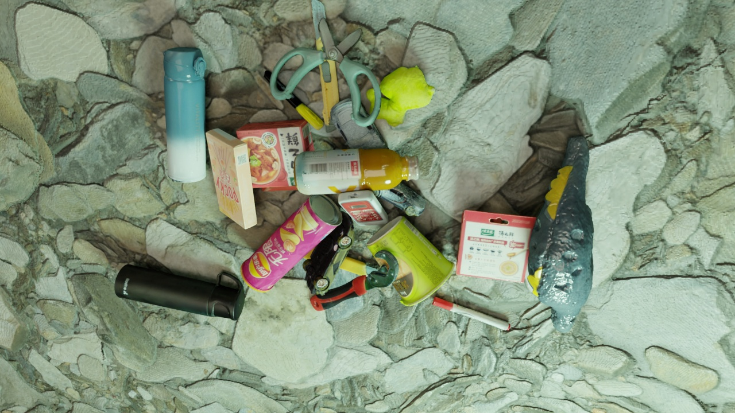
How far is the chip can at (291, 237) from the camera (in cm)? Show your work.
Opposite edges: (249, 285), (333, 201)
Real size parallel to the image plane ≈ 20.7 cm
Apparent size = √((333 - 249)² + (285 - 201)²) = 119 px
Focal length ≈ 530 px
Distance = focal length · real size / apparent size = 530 · 20.7 / 119 = 92.2 cm
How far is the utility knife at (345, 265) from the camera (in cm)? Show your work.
Opposite edges: (305, 256), (376, 270)
Real size parallel to the image plane ≈ 13.3 cm
Apparent size = √((376 - 305)² + (270 - 256)²) = 72 px
Distance = focal length · real size / apparent size = 530 · 13.3 / 72 = 97.9 cm
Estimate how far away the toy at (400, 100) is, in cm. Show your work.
Opposite edges: (370, 109), (422, 71)
Real size parallel to the image plane ≈ 9.7 cm
Apparent size = √((422 - 370)² + (109 - 71)²) = 64 px
Distance = focal length · real size / apparent size = 530 · 9.7 / 64 = 80.3 cm
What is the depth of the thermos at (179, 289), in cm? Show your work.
Opposite edges: (115, 277), (245, 298)
Real size parallel to the image plane ≈ 25.9 cm
Apparent size = √((245 - 115)² + (298 - 277)²) = 132 px
Distance = focal length · real size / apparent size = 530 · 25.9 / 132 = 104.0 cm
